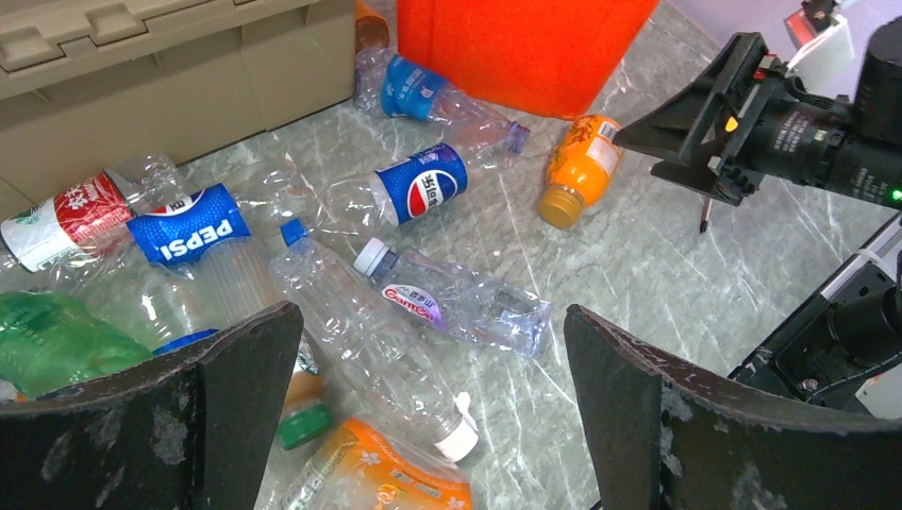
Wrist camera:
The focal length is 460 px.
On which side of the small orange juice bottle at (x=587, y=156), left or right as the camera sees it, should a brace go so it doesn't tip when the gripper pushes it sideways?
Right.
To tow the tan latched toolbox at (x=136, y=77) toward the nearer side edge of the picture, do you pull it right?
No.
